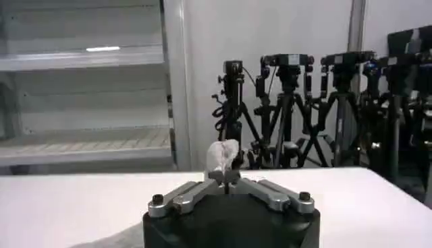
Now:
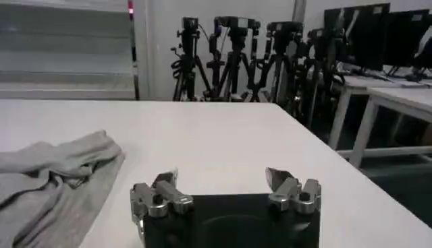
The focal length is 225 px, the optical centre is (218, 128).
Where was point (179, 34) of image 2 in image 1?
[220, 80]
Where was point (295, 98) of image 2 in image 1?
[373, 144]
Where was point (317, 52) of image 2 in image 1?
[392, 84]
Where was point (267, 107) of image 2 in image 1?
[359, 178]
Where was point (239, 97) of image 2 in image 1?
[294, 145]
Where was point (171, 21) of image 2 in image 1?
[211, 66]
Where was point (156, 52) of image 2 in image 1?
[196, 99]
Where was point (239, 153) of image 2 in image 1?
out of view
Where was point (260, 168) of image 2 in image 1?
out of view
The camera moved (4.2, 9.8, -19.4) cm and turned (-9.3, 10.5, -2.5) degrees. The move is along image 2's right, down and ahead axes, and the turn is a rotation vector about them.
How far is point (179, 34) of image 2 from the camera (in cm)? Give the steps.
Match in image 1: (220, 80)
Lens distortion: small
With the camera's turn undone = (220, 80) rotated by (9.3, -10.5, 2.5) degrees = (180, 38)
Disparity in y = 38 - 34 = 4 px, too small to triangulate
Depth by eye ≈ 115.5 cm
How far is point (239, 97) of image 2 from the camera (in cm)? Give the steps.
Match in image 1: (294, 145)
Lens distortion: small
With the camera's turn undone = (294, 145) rotated by (9.3, -10.5, 2.5) degrees = (250, 111)
Disparity in y = 111 - 97 = 14 px
Pixels from centre = 111 - 128 = -17 px
Depth = (focal length × move down - pixels from centre × move ahead) / disparity = (225 × 9.8 - (-17) × (-19.4)) / 14 = (2205 - 329.8) / 14 = 1875.2 / 14 = 133.9 cm
